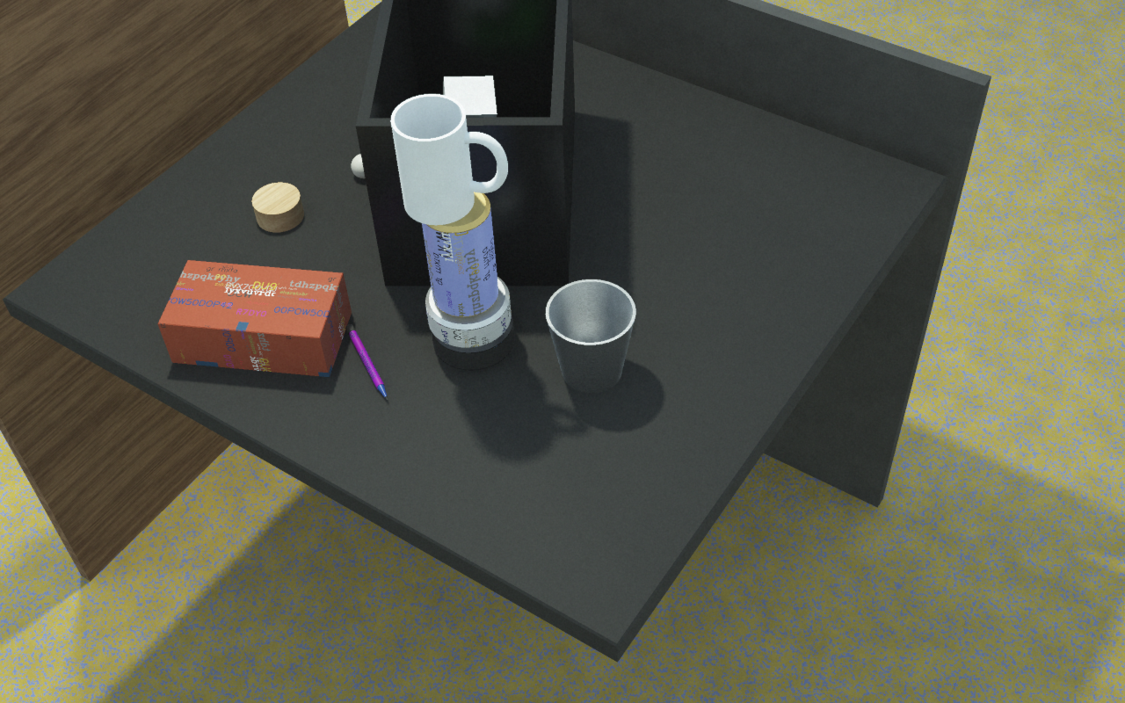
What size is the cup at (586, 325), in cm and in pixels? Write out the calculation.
Actual size: about 11.1 cm
Edges: (572, 388), (598, 279)
Size in pixels = sqrt((598 - 572)^2 + (388 - 279)^2) = 112 px
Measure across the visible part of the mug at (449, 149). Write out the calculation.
Actual size: about 11.2 cm
Edges: (441, 95), (461, 217)
Size in pixels = sqrt((461 - 441)^2 + (217 - 95)^2) = 124 px
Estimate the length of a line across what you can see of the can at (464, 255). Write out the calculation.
Actual size: about 6.4 cm
Edges: (427, 260), (494, 251)
Size in pixels = sqrt((494 - 427)^2 + (260 - 251)^2) = 68 px
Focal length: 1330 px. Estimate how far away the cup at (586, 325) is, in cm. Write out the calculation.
Depth = focal length * actual size / size in pixels = 1330 * 11.1 / 112 = 131.8 cm
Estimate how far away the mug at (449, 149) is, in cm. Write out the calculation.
Depth = focal length * actual size / size in pixels = 1330 * 11.2 / 124 = 120.1 cm
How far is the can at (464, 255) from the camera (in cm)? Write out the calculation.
Depth = focal length * actual size / size in pixels = 1330 * 6.4 / 68 = 125.2 cm
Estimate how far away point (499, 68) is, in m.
1.581
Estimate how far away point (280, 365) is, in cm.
136.2
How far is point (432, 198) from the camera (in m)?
1.206
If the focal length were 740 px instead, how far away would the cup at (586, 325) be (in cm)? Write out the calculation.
Depth = focal length * actual size / size in pixels = 740 * 11.1 / 112 = 73.3 cm
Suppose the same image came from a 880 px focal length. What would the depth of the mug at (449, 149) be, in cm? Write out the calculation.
Depth = focal length * actual size / size in pixels = 880 * 11.2 / 124 = 79.5 cm
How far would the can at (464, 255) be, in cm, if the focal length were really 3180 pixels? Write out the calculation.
Depth = focal length * actual size / size in pixels = 3180 * 6.4 / 68 = 299.3 cm
